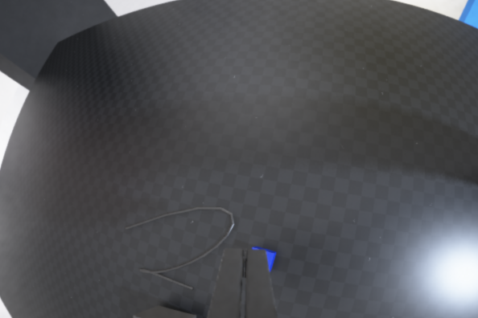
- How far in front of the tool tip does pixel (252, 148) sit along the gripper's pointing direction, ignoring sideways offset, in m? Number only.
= 0.182
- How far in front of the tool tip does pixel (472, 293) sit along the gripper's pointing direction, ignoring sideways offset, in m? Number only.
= 0.028
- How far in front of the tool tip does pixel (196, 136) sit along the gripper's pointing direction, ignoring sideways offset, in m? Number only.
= 0.210
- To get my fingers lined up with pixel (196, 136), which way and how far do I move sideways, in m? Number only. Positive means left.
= 0.079
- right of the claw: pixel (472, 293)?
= yes
